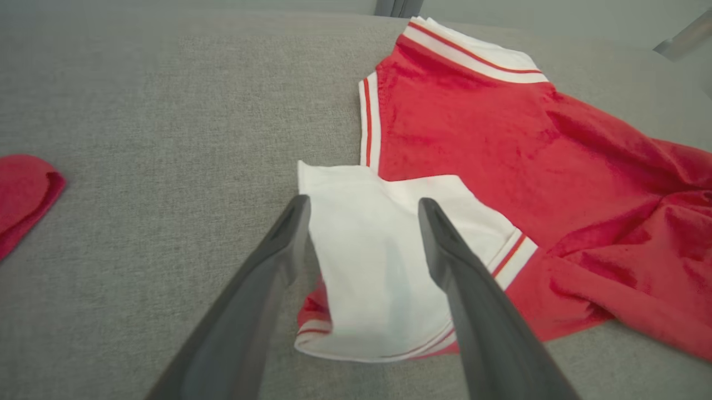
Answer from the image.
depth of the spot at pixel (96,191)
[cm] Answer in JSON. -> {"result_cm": 14.9}
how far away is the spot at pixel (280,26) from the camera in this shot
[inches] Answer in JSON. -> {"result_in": 9.8}
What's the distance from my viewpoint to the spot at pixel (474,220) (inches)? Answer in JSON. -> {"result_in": 6.4}
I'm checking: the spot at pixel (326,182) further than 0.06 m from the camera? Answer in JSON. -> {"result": true}
